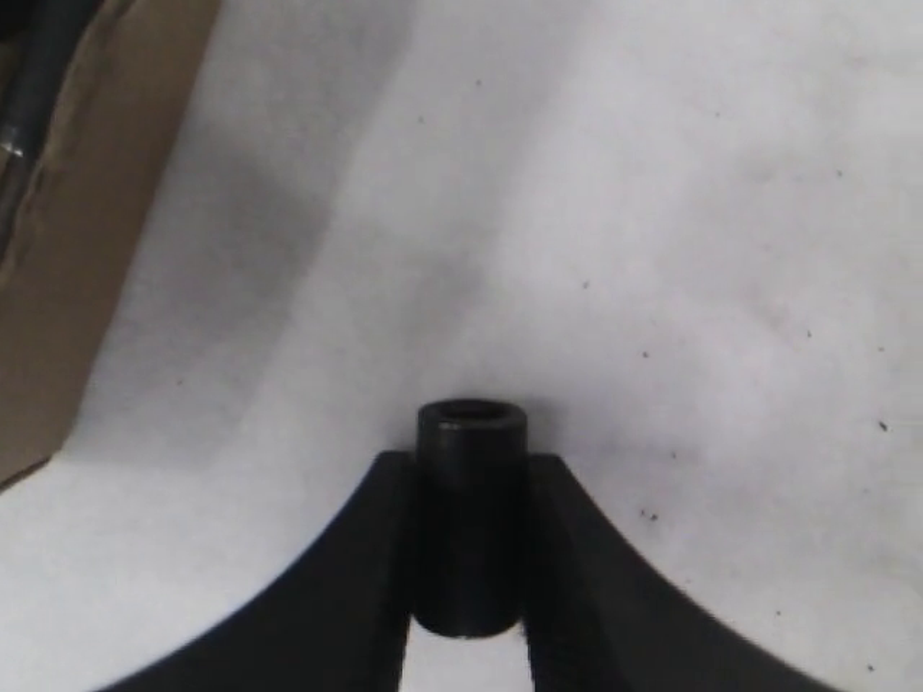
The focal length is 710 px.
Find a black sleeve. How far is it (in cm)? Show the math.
Position in the image: (470, 535)
Endpoints: (470, 398), (470, 637)
Size in the image = 637 - 398 = 239 px
Actual size ~ 3.6 cm
Distance = focal length * actual size / size in the image = 710 * 3.6 / 239 = 10.7 cm
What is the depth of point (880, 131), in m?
0.118
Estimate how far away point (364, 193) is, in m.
0.118
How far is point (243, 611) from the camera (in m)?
0.071
